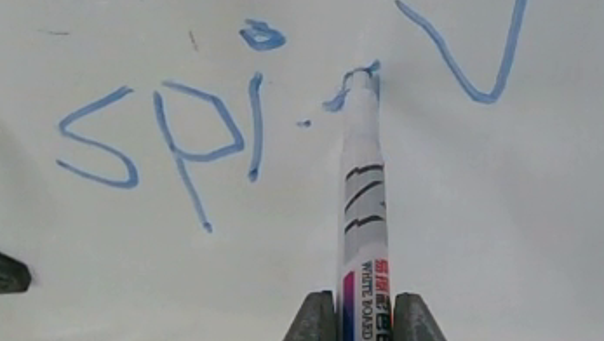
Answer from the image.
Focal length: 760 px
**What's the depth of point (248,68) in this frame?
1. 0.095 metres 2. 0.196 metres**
2. 0.196 metres

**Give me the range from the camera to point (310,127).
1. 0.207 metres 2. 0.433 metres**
1. 0.207 metres

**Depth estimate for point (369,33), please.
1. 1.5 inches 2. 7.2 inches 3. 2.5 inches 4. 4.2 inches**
2. 7.2 inches

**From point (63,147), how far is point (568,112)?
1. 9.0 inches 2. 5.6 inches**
2. 5.6 inches

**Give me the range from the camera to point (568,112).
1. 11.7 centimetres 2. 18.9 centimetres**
2. 18.9 centimetres

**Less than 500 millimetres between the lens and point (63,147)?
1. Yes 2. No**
1. Yes

